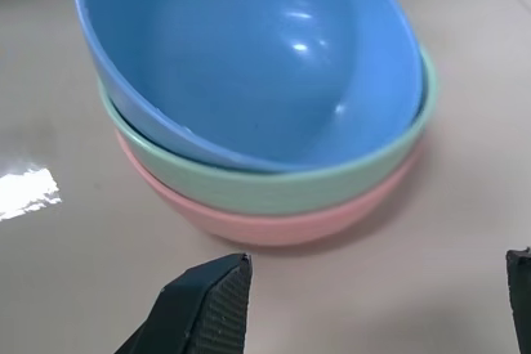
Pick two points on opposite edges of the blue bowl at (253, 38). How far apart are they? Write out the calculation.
Real size ≈ 13.1 cm
Endpoints: (86, 38), (414, 38)
Size in pixels = 414 - 86 = 328 px
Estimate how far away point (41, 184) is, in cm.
24.8
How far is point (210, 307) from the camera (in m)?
0.07
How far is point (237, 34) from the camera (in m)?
0.24
